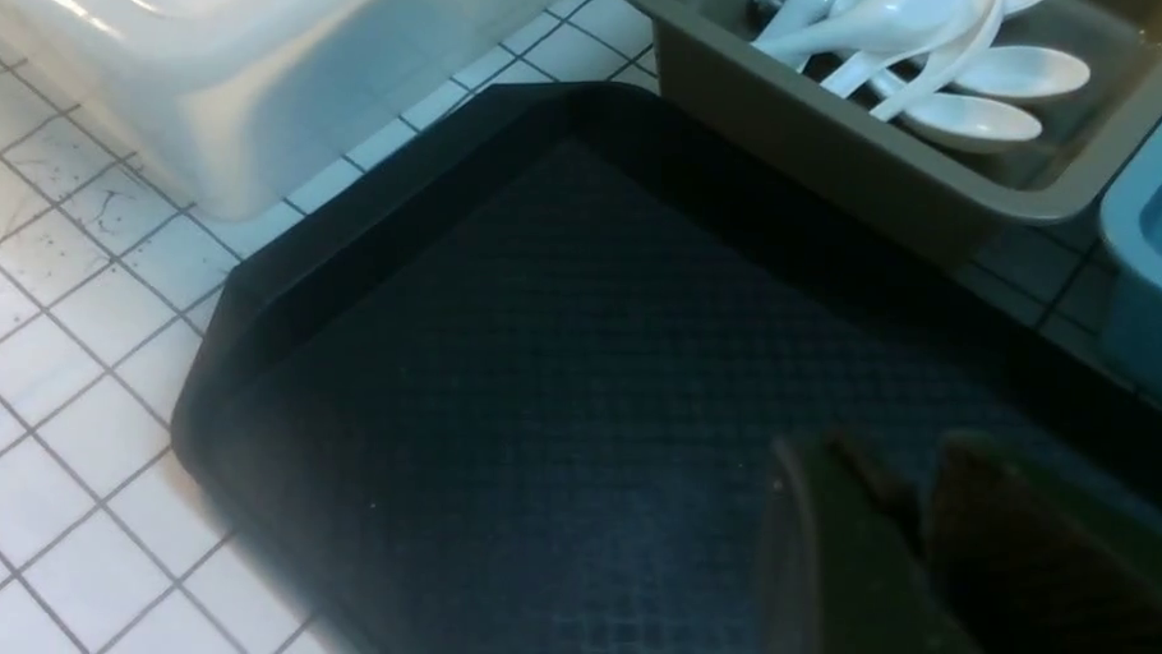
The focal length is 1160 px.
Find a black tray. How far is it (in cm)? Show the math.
Position in the image: (539, 346)
Edge pixels: (190, 368), (1089, 368)
Span in pixels = 1089 − 190 = 899 px
True span ≈ 39.3 cm
Distance = focal length × true span / span in pixels = 1160 × 39.3 / 899 = 50.7 cm
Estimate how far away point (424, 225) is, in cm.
55.9
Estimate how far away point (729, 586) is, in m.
0.459
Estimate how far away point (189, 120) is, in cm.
48.4
